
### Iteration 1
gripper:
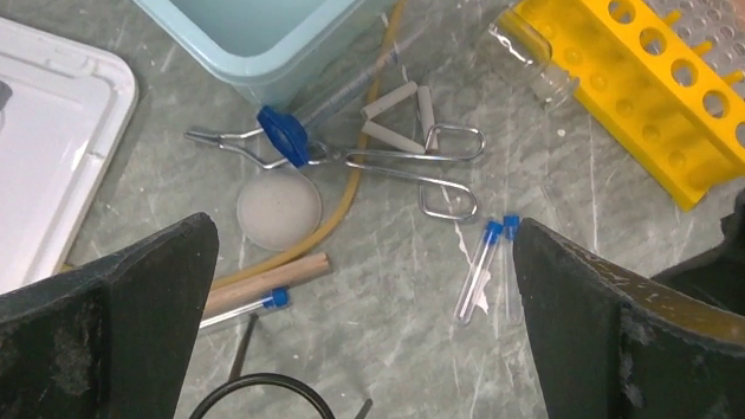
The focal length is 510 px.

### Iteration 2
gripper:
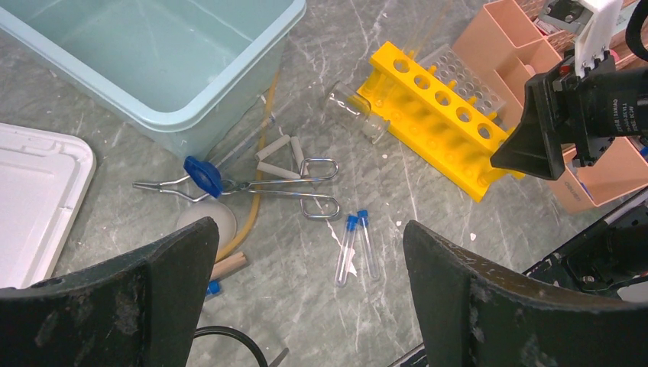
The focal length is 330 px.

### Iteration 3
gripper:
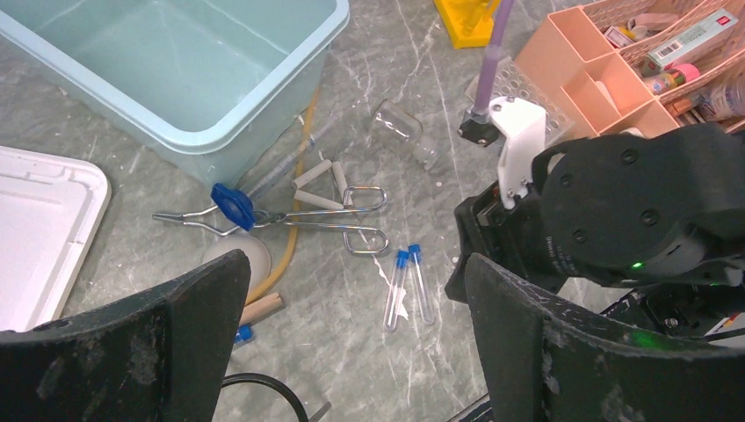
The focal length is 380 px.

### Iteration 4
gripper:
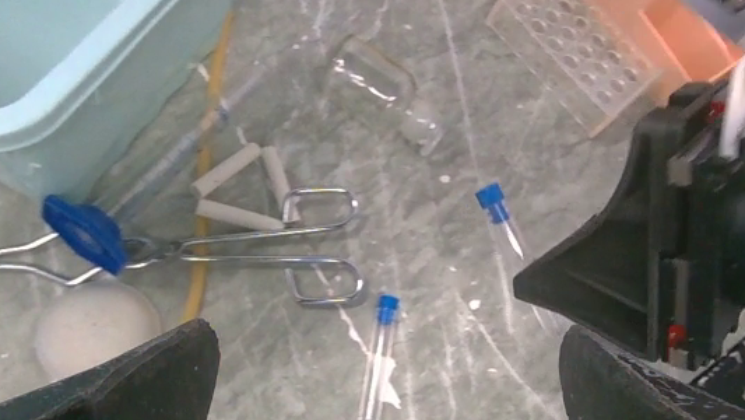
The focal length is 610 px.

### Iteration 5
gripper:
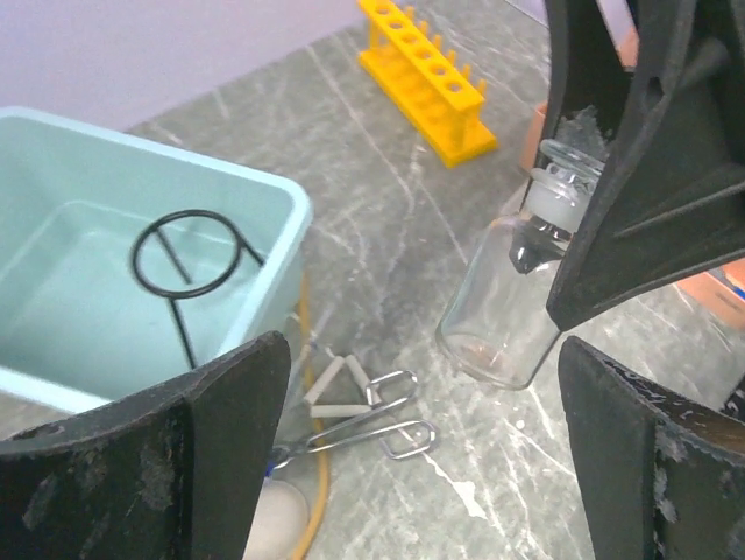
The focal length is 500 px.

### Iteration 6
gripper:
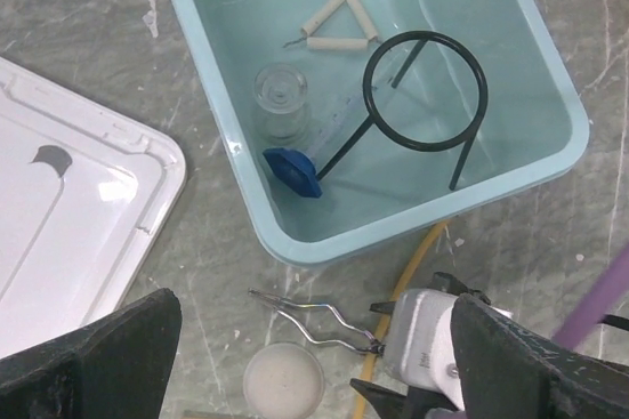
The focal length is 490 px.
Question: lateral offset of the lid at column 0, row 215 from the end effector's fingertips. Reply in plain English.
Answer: Seen from the wrist camera, the lid at column 0, row 215 is offset from the fingertips by 267 millimetres to the left.

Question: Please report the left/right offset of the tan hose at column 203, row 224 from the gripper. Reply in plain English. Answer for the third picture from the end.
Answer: For the fingers to line up with the tan hose at column 203, row 224, the hand should shift 126 millimetres to the left.

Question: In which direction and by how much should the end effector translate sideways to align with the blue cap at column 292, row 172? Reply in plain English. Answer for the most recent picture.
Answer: Relative to the jaws, the side-to-side position of the blue cap at column 292, row 172 is 29 millimetres to the left.

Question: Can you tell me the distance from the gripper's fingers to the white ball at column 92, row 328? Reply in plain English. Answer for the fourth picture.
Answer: Straight-line range from the fingertips to the white ball at column 92, row 328: 243 millimetres.

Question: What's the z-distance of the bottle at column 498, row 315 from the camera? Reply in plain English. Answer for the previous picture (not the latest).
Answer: Looking through the camera, the bottle at column 498, row 315 is about 182 millimetres away.

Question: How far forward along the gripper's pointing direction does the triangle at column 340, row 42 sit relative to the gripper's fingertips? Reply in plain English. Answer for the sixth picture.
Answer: Looking down the gripper's axis, the fingertips are behind the triangle at column 340, row 42 by 336 millimetres.

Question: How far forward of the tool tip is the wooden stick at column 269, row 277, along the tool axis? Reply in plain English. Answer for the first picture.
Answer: In the gripper's forward direction, the gap from the tips to the wooden stick at column 269, row 277 measures 92 millimetres.

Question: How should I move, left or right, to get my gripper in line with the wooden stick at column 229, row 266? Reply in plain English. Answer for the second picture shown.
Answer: The lateral correction needed for the wooden stick at column 229, row 266 is to the left.

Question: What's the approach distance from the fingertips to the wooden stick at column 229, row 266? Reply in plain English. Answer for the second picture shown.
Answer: Along the gripper's pointing direction, the wooden stick at column 229, row 266 lies ahead of the fingertips by 76 millimetres.

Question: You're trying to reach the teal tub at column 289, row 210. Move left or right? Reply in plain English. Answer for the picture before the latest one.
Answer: To grasp the teal tub at column 289, row 210, the jaws have to slide left.

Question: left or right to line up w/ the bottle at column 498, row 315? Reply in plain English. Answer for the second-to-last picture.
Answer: To center on the bottle at column 498, row 315, the arm must translate right.

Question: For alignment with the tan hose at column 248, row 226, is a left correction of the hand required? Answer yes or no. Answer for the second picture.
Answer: yes

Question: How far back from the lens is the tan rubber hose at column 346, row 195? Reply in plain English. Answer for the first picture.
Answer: The distance from the camera to the tan rubber hose at column 346, row 195 is 406 millimetres.

